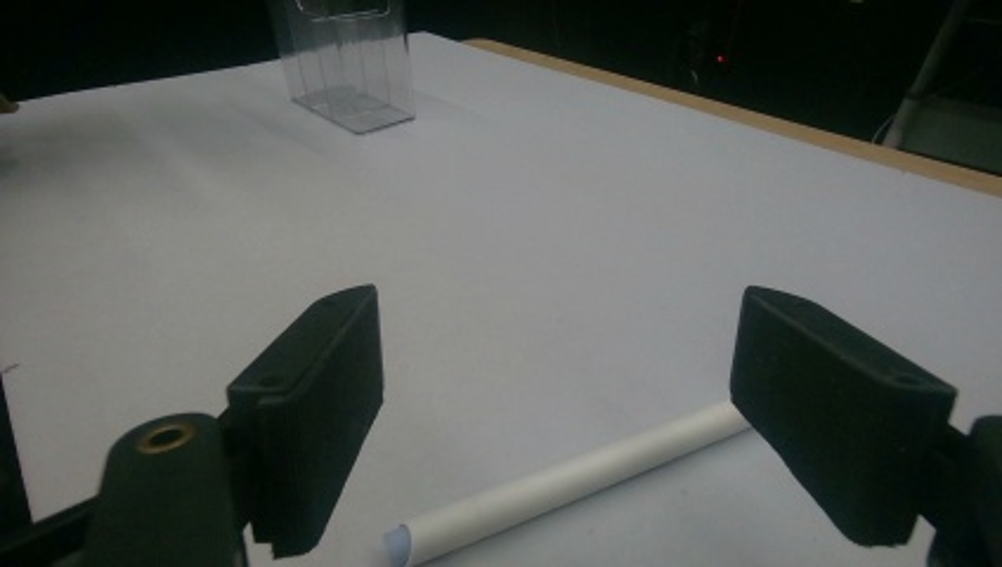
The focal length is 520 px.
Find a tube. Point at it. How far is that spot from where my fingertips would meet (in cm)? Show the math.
Where the fingertips would meet: pixel (540, 313), depth ≈ 11.2 cm
Tube: pixel (568, 487), depth ≈ 16.4 cm
Forward = object depth - fingertip depth = 16.4 - 11.2 = 5.2 cm
Right of the fingertips ≈ 1.3 cm
Down from the fingertips ≈ 5.9 cm
Straight-line distance = √(forward² + right² + down²) = √(5.2² + 1.3² + 5.9²) = 8.0 cm
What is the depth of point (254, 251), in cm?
28.3
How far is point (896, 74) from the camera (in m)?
1.492
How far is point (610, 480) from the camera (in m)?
0.169
